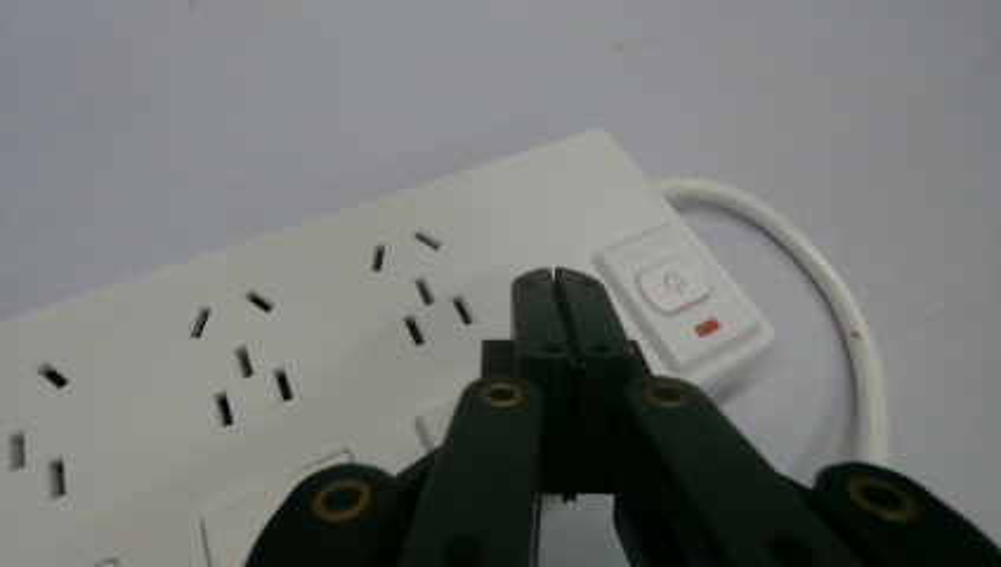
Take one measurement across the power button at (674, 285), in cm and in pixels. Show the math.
Actual size: about 1.3 cm
Edges: (663, 262), (685, 307)
Size in the image = sqrt((685 - 663)^2 + (307 - 262)^2) = 50 px
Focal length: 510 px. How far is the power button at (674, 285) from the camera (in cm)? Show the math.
Distance from the camera = focal length * actual size / size in the image = 510 * 1.3 / 50 = 13.3 cm
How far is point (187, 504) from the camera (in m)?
0.10
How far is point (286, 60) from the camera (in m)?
0.21
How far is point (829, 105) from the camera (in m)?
0.22
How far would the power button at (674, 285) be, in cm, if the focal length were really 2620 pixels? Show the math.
Distance from the camera = focal length * actual size / size in the image = 2620 * 1.3 / 50 = 68.1 cm
